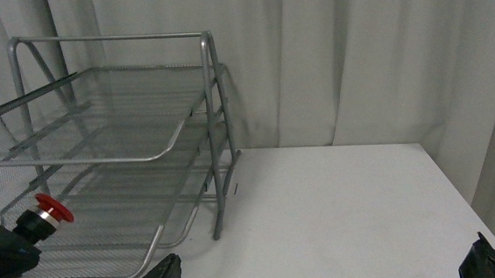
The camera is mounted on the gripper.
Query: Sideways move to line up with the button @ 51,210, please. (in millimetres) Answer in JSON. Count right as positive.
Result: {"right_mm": -206}
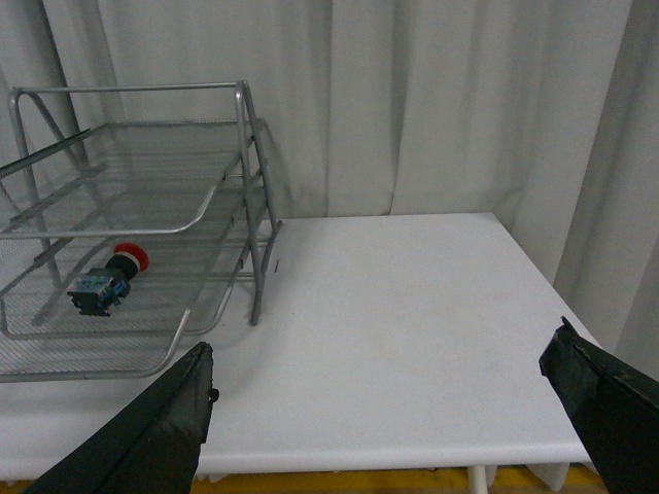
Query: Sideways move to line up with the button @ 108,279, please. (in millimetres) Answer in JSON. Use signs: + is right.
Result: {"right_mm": -235}
